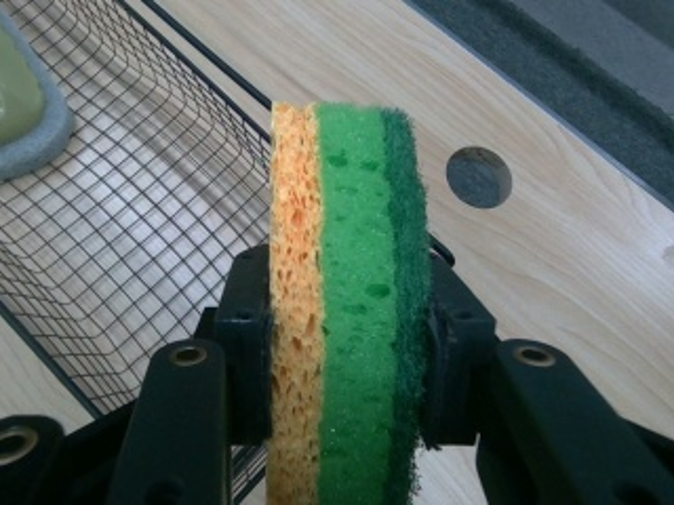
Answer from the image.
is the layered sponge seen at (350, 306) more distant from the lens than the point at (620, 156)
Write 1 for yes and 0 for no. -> 0
